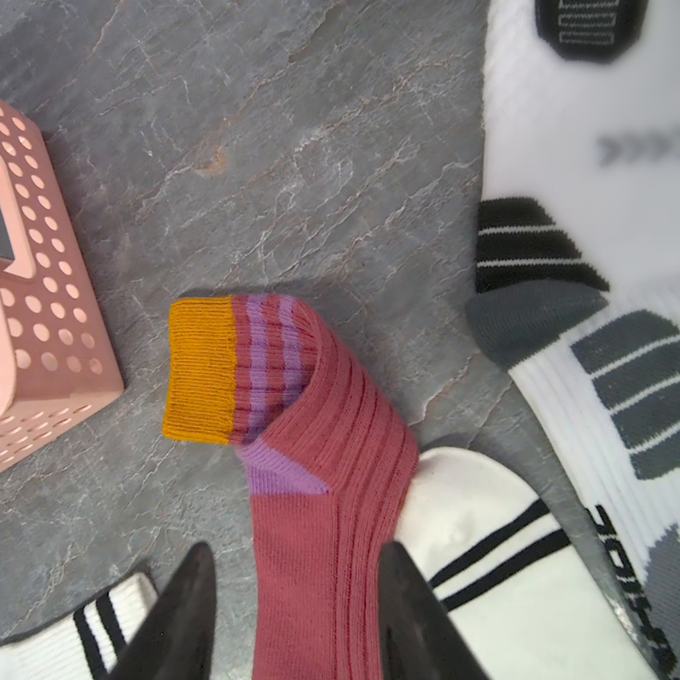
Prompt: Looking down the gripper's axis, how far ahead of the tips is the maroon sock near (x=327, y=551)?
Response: 7.8 centimeters.

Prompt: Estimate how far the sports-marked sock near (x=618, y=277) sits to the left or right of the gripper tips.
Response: 13.1 centimeters right.

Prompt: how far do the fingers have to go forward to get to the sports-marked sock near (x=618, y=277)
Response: 10.7 centimeters.

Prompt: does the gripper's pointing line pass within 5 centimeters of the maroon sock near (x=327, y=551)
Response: No.

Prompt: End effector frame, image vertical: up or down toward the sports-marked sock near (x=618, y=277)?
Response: Up.

